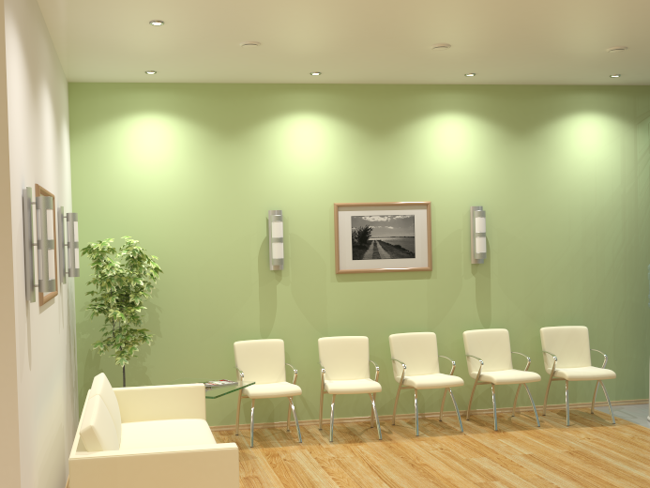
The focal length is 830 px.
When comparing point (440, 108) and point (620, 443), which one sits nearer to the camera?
point (620, 443)

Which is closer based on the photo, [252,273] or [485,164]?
[252,273]

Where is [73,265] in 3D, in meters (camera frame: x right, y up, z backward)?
(-1.87, -0.16, -6.10)

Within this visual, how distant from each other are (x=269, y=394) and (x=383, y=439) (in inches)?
44.3

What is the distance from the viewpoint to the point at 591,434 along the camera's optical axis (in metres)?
7.67

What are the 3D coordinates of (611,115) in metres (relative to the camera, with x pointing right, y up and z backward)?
(2.97, 1.33, -8.92)

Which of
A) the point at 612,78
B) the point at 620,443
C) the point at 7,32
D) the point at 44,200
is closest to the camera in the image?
the point at 7,32

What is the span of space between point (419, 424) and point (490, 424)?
26.3 inches

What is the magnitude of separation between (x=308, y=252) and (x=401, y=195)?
1.11 metres

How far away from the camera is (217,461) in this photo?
429cm

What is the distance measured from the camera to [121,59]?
6.81 metres

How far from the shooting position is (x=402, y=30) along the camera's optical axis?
625 cm

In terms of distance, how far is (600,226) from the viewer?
8892 mm

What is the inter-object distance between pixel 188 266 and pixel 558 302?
384 centimetres

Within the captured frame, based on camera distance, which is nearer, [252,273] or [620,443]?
[620,443]

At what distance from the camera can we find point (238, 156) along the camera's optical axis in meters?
8.01

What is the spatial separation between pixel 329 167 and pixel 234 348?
6.57 ft

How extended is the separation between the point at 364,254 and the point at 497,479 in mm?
2766

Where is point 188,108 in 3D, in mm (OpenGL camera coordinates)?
(-1307, 1292, -7898)

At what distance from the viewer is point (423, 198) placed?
8.45m

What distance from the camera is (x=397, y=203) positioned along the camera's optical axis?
27.4 feet

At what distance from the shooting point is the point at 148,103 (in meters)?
7.82

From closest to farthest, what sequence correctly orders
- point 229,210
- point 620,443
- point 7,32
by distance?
point 7,32, point 620,443, point 229,210
